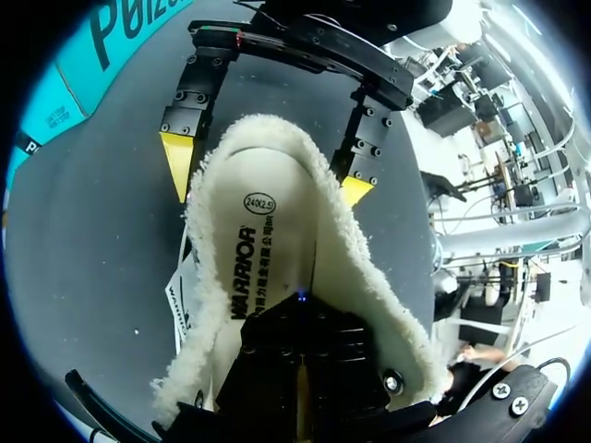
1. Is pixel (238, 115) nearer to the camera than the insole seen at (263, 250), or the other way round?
insole seen at (263, 250)
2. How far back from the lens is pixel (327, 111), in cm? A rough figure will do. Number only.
17
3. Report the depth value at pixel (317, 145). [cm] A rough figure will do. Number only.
15
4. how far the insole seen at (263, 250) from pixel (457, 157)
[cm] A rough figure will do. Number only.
298
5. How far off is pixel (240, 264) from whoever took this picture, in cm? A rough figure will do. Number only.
10
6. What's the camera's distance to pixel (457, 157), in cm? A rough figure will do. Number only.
190
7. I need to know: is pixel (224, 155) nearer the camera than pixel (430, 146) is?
Yes.
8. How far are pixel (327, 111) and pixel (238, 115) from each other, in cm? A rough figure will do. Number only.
9
